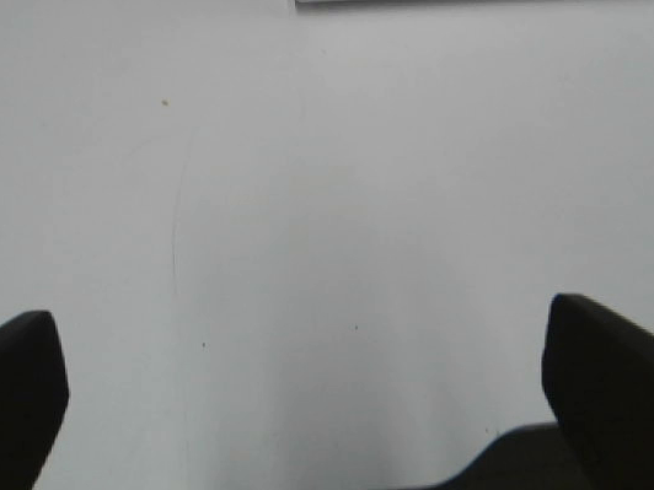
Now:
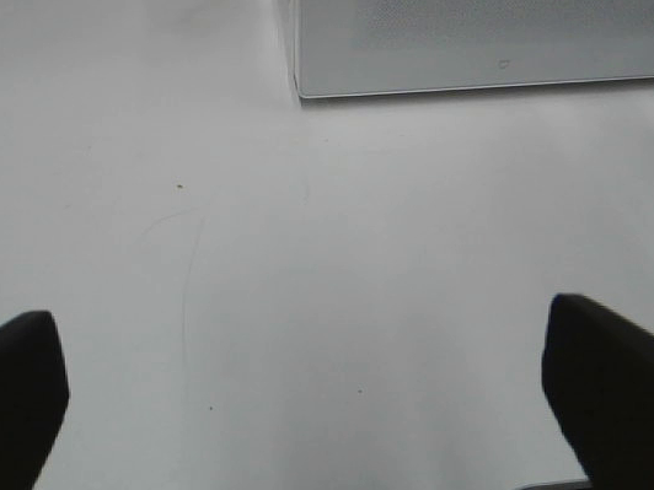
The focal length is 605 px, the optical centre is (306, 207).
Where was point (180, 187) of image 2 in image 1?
[165, 103]
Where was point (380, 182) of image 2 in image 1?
[383, 100]
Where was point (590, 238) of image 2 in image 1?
[606, 165]
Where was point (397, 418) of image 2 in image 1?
[394, 355]
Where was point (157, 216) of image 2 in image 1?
[141, 137]
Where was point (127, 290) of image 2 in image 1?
[111, 219]
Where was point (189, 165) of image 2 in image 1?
[175, 78]
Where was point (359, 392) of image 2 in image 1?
[355, 328]
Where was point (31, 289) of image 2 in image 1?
[8, 216]
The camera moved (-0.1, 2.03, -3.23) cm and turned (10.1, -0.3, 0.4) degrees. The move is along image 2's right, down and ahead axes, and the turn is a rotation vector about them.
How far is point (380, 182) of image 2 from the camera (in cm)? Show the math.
Match in image 1: (383, 100)
Lens distortion: small
With the camera's turn undone = (383, 100) rotated by (-10.1, 0.3, -0.4) degrees = (385, 207)
Disparity in y = 207 - 182 = 25 px
Pixels from centre = 207 - 207 = 0 px
Depth = (focal length * move down - pixels from centre * move ahead) / disparity = (605 * 2.03 - 0 * (-3.23)) / 25 = (1228.15 - 0) / 25 = 1228.15 / 25 = 49.1 cm
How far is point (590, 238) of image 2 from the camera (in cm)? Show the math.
Match in image 1: (606, 165)
Lens distortion: small
With the camera's turn undone = (606, 165) rotated by (-10.1, 0.3, -0.4) degrees = (611, 270)
Disparity in y = 270 - 238 = 32 px
Pixels from centre = 270 - 207 = 63 px
Depth = (focal length * move down - pixels from centre * move ahead) / disparity = (605 * 2.03 - 63 * (-3.23)) / 32 = (1228.15 - (-203.49)) / 32 = 1431.64 / 32 = 44.7 cm
